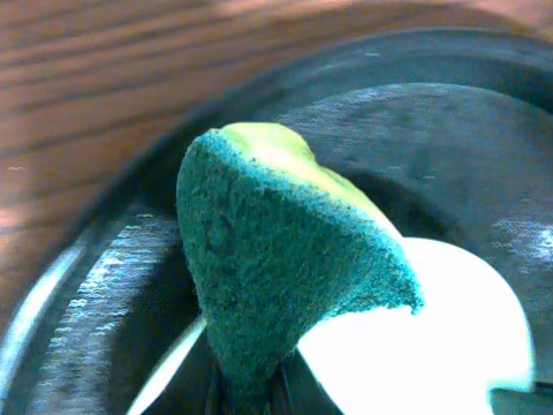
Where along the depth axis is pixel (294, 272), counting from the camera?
Approx. 70 mm.
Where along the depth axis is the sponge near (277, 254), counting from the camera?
Approx. 69 mm.
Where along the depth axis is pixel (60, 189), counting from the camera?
Approx. 122 mm.
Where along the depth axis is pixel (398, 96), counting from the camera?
Approx. 149 mm.
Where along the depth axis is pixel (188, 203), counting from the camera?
Approx. 78 mm.
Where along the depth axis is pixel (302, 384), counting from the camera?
Approx. 64 mm.
